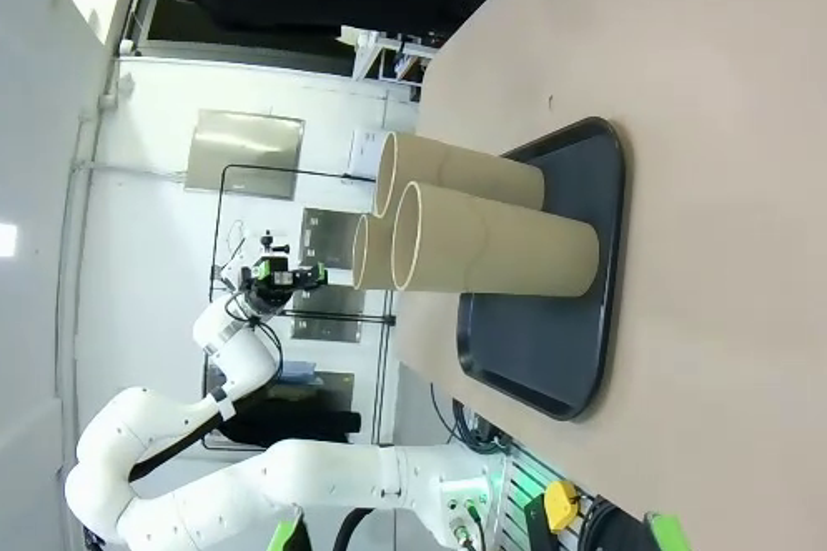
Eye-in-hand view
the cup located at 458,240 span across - 0.071 meters
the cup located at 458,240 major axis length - 0.170 meters
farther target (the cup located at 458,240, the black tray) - the black tray
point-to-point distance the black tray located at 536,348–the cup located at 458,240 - 0.180 meters
